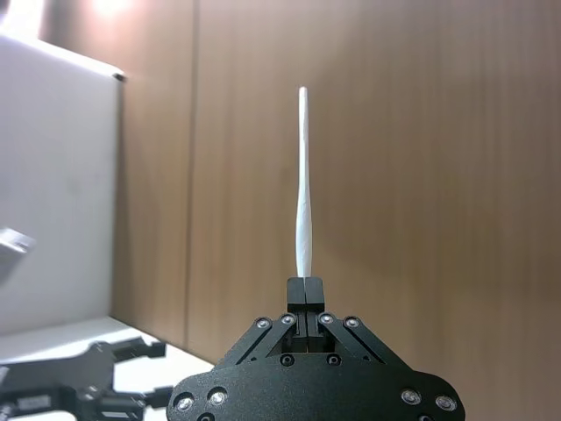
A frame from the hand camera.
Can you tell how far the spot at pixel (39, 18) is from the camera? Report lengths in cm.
~90.4cm
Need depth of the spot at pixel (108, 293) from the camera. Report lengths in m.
~0.859m
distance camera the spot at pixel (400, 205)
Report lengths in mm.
~410mm
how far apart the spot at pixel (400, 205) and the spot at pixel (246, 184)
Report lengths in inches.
~10.2in
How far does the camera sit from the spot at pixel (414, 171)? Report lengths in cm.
~39.7cm
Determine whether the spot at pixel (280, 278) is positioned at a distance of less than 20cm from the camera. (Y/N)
N
